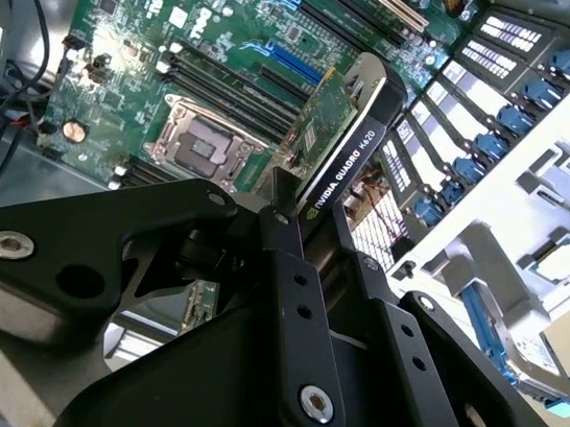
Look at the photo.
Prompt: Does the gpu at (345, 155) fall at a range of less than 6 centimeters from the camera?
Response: no

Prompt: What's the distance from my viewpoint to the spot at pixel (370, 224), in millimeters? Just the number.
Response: 374

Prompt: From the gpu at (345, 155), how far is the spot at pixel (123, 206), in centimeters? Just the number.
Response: 7.0

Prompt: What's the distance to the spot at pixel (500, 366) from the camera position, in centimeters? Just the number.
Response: 38.1

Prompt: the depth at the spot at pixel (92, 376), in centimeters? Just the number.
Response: 6.5

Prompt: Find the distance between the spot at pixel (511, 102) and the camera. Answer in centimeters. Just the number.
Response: 26.0

